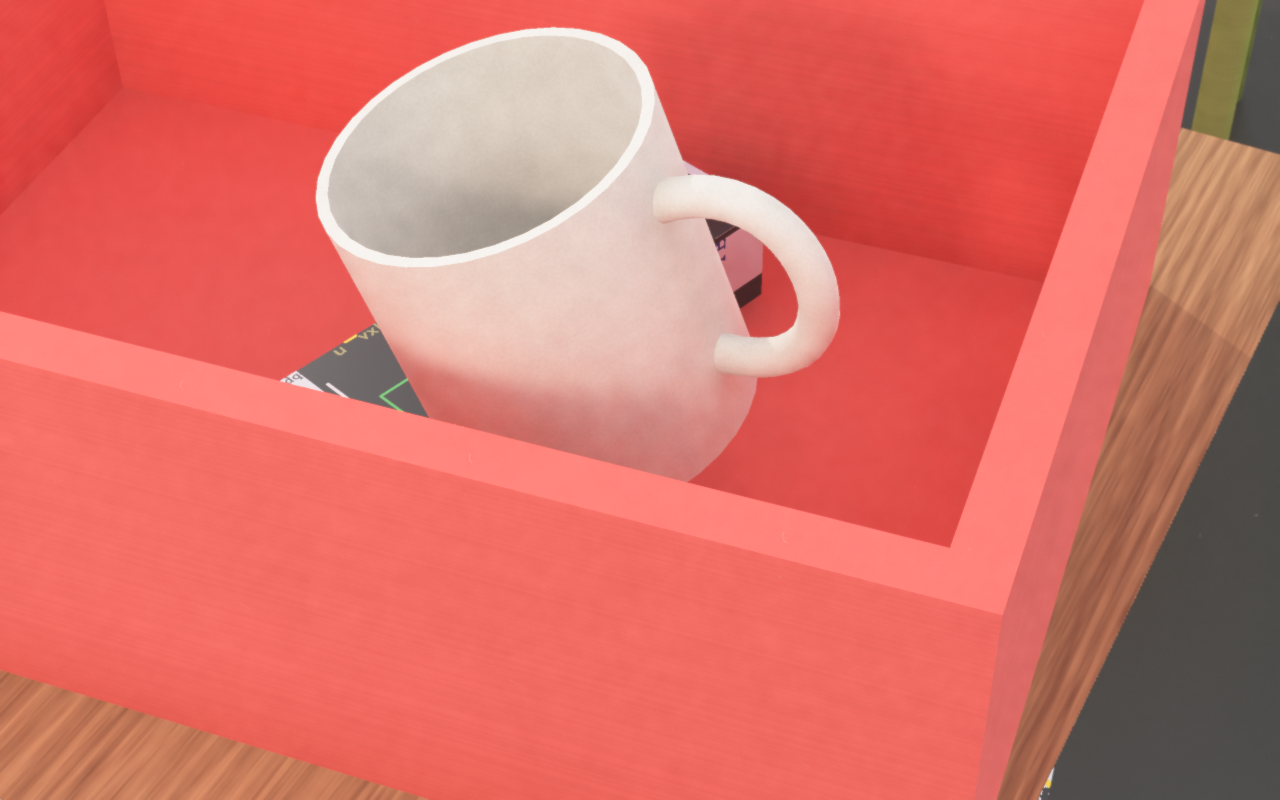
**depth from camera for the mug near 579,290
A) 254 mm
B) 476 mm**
B)

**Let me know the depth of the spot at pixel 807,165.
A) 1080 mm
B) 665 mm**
B)

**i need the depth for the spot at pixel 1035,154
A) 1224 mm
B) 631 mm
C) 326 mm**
B)

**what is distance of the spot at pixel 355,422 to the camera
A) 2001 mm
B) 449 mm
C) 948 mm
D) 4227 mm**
B)

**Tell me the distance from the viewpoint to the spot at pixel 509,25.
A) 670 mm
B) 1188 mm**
A)

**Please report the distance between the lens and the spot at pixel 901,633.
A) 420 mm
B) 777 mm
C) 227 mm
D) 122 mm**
A)

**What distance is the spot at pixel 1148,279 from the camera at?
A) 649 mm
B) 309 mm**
A)

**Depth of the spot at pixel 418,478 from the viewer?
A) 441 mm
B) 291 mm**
A)

